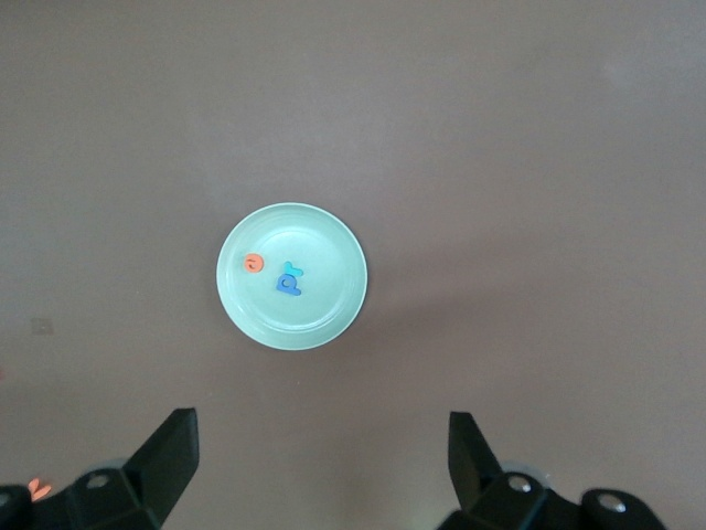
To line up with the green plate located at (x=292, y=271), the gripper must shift left.
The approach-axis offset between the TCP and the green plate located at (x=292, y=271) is 42.7 centimeters.
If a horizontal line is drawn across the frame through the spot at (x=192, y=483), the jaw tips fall above it.
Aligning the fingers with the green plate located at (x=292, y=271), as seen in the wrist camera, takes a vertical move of 0.5 centimeters up.
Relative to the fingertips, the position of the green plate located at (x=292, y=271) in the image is higher.
